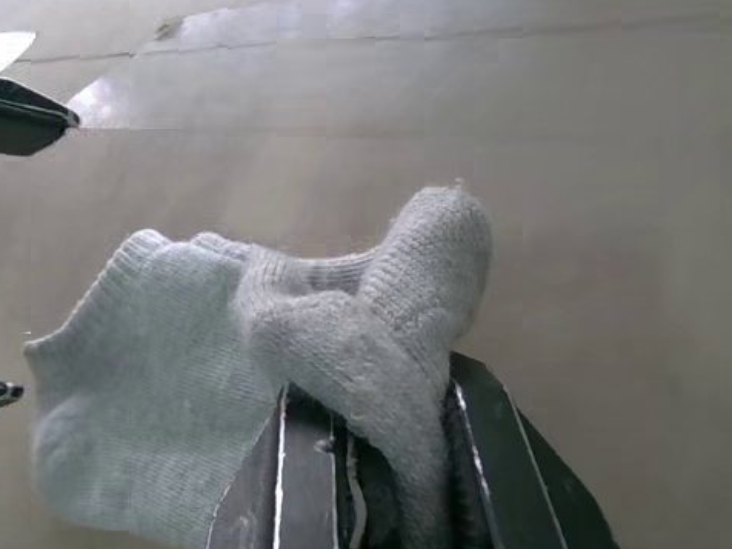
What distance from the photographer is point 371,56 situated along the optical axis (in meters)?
0.184

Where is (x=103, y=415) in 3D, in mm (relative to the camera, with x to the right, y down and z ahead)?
(-62, 33, 135)

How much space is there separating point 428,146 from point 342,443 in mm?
110

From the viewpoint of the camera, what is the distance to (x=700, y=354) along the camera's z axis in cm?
11.1

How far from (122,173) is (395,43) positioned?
111 mm

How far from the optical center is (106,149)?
231 millimetres

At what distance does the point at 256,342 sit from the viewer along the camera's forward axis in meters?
0.077

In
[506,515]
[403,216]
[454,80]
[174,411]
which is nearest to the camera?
[506,515]

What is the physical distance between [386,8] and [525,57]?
0.176 ft

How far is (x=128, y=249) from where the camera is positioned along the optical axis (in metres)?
0.133

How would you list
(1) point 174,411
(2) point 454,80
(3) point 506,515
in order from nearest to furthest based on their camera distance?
(3) point 506,515, (1) point 174,411, (2) point 454,80

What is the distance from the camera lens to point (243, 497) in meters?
0.061

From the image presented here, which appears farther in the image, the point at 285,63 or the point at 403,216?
the point at 285,63

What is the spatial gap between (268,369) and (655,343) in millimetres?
76

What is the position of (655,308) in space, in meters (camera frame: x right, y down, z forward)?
(0.055, 0.007, 0.117)

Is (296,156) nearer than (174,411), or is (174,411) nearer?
(174,411)

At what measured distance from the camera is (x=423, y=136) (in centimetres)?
16.3

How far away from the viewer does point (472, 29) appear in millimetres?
170

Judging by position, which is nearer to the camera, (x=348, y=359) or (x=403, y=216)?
(x=348, y=359)

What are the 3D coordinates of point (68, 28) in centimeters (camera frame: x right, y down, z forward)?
(-14.5, -12.0, 28.6)

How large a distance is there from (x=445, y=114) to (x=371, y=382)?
111 mm

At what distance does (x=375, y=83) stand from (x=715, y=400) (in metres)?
0.121

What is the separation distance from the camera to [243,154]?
0.193 m
